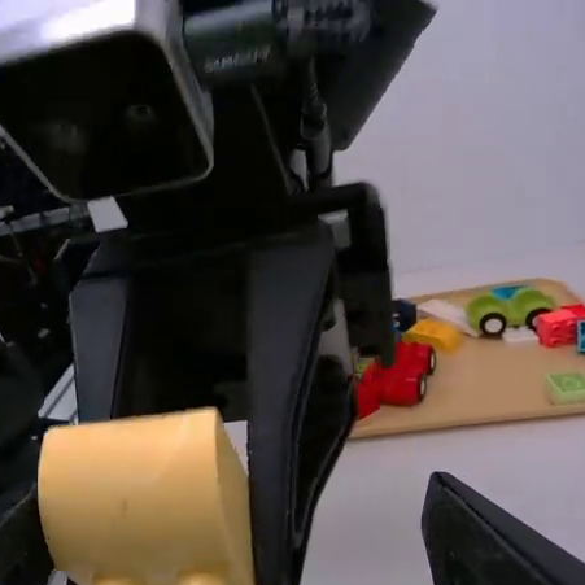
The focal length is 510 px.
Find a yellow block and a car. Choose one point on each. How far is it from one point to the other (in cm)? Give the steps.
Yellow block: at (429, 331), depth ≈ 59.0 cm
Car: at (496, 310), depth ≈ 56.9 cm
Offset across the image ≈ 7.1 cm
Depth offset = 59.0 - 56.9 = 2.1 cm
Straight-line distance = √(offset across the image² + depth offset²) = √(7.1² + 2.1²) = 7.4 cm
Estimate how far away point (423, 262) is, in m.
0.80
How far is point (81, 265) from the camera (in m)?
0.16
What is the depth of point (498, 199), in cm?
74.1
